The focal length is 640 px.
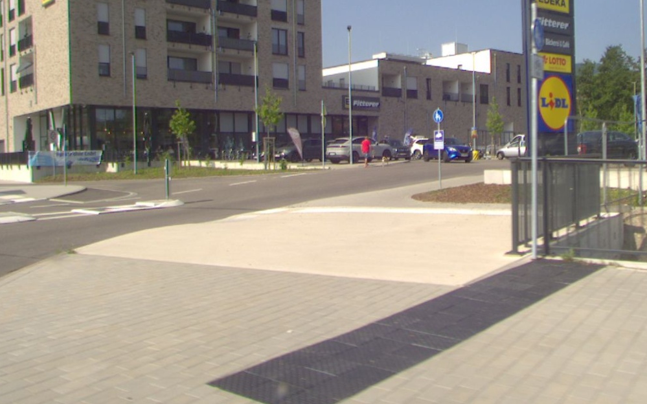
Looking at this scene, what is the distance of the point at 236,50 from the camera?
187ft

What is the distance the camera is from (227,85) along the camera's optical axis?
56.6m

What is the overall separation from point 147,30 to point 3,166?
583 inches

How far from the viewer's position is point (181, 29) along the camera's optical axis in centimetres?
6006

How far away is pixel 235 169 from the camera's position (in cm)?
4375

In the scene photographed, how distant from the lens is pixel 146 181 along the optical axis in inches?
1540

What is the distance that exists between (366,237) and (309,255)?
2.02 meters

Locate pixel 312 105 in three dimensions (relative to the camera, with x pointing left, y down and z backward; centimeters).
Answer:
(102, -918, -6267)

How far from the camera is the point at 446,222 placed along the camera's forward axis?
44.1 feet

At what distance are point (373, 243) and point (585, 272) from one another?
4.01 metres

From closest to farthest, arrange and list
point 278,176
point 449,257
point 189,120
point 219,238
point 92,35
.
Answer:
point 449,257 → point 219,238 → point 278,176 → point 189,120 → point 92,35

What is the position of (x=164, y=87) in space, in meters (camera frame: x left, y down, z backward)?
(12.97, -9.09, -52.89)

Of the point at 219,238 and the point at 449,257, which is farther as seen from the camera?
the point at 219,238

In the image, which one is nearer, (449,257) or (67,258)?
(449,257)

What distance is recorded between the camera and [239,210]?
2067 centimetres

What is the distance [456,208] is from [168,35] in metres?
41.9

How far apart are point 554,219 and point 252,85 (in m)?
50.2

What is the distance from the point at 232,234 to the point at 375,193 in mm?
10341

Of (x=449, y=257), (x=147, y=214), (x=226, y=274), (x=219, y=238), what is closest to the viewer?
(x=226, y=274)

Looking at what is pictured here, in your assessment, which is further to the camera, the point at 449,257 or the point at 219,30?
the point at 219,30

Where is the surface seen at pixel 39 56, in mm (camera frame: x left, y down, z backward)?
(23365, -11619, -54094)

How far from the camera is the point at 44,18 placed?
52841 mm

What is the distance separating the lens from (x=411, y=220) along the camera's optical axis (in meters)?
14.1
